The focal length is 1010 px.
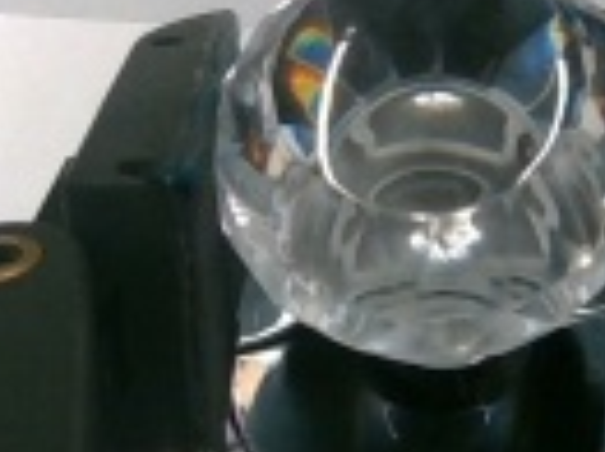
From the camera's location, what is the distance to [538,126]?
7.5 centimetres

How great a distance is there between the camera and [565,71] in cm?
7.7

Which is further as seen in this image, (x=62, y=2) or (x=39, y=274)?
(x=62, y=2)

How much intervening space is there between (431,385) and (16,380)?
0.043 m

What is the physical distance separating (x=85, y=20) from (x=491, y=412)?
9.9 centimetres

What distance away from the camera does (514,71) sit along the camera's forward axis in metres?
0.076

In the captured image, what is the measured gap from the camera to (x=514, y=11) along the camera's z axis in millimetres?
77

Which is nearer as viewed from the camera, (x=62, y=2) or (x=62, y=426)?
(x=62, y=426)

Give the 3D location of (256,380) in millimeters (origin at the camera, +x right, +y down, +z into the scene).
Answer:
(-5, 16, 105)

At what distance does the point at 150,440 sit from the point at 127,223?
20 millimetres

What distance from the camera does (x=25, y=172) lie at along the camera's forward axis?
153mm

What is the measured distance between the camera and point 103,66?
0.524ft

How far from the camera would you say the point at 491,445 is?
0.100 metres

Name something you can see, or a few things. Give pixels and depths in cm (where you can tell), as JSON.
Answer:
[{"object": "clear faceted knob", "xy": [436, 131]}, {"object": "small white sheet", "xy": [30, 76], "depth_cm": 16.0}]

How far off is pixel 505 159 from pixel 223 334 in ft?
0.092

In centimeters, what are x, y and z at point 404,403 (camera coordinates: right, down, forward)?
(1.0, 1.8, 10.0)

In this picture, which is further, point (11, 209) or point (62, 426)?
point (11, 209)

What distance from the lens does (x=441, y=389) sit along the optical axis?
9.6cm
